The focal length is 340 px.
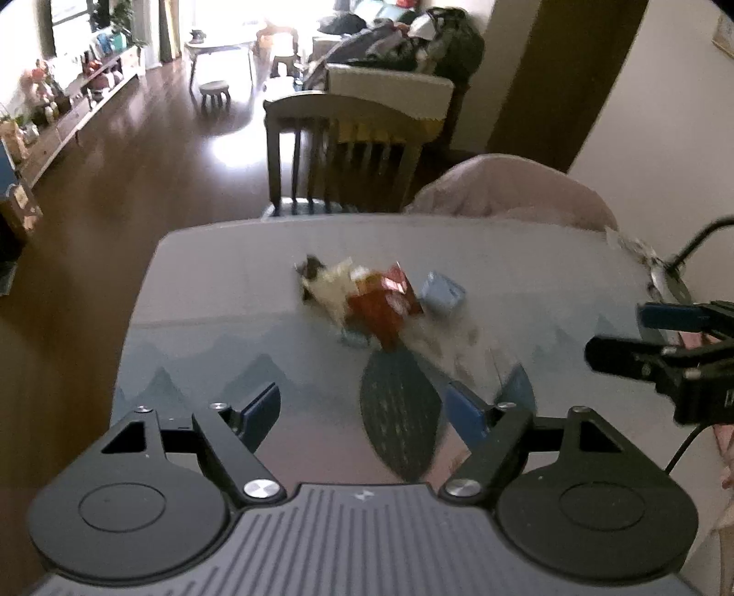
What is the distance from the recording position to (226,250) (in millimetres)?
466

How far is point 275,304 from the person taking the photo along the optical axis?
42.8 centimetres

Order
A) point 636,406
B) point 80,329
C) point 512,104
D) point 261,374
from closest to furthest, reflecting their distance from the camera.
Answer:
1. point 261,374
2. point 636,406
3. point 80,329
4. point 512,104

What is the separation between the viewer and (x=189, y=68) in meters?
2.758

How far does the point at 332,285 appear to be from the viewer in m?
0.410

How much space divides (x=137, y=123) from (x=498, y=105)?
262.6 cm

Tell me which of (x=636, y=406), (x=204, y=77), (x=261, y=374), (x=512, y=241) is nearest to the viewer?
(x=261, y=374)

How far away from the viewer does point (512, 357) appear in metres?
0.438

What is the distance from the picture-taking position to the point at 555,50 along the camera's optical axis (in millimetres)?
1362

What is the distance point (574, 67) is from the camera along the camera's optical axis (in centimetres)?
144.2

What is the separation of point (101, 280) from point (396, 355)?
1442 millimetres

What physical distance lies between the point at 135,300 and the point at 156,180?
0.849 m

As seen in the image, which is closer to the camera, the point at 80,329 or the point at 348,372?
the point at 348,372

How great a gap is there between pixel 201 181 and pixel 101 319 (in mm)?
931

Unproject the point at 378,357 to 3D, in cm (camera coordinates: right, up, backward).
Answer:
(1.8, -6.0, -41.1)

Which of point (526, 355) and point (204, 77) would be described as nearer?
point (526, 355)

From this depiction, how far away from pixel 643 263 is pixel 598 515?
2.952 ft

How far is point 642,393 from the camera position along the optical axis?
17.10 inches

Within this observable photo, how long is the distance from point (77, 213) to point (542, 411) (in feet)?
7.202

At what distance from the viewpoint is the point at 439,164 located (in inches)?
77.54

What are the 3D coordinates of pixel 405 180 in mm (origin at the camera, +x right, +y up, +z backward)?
(118, 358, -920)

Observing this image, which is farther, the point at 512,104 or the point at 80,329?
the point at 512,104

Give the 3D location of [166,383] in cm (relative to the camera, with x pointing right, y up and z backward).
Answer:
(-22.8, -8.8, -34.5)
